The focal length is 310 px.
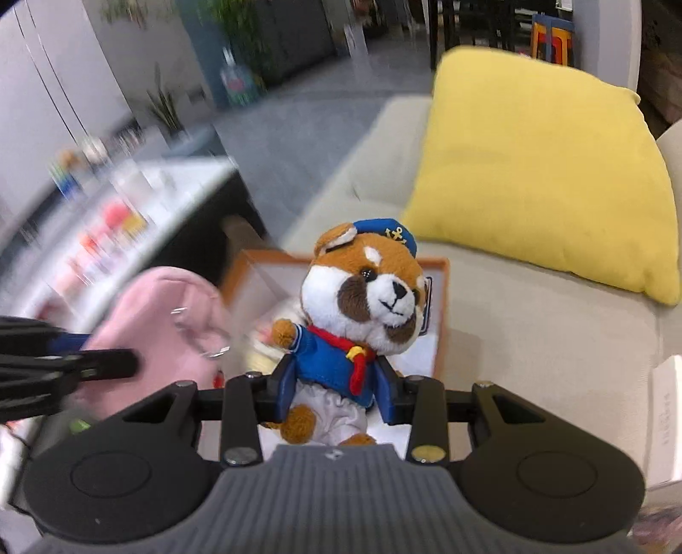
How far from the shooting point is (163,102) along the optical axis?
2.481 m

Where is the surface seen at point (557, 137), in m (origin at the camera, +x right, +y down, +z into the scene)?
(0.296, -0.209, 0.323)

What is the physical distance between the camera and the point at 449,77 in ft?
1.330

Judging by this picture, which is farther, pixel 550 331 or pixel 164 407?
pixel 550 331

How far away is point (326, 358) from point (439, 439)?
0.064 m

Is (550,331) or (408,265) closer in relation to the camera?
(408,265)

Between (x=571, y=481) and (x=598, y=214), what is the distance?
40.7 cm

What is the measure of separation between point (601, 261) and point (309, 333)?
39.1 centimetres

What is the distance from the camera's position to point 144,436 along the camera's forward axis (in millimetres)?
58

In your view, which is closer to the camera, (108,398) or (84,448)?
(84,448)

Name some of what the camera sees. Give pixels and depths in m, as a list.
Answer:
- plush dog [361, 298]: 0.125 m

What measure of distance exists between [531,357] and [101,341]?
403 mm

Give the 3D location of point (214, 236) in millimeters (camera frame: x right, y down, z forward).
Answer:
(-327, -154, 825)

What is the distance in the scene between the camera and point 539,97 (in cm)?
33.4

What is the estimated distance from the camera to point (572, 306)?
0.326 metres

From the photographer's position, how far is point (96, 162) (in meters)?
1.747

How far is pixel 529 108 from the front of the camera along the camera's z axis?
342mm

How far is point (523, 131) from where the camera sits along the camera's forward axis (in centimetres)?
34.6
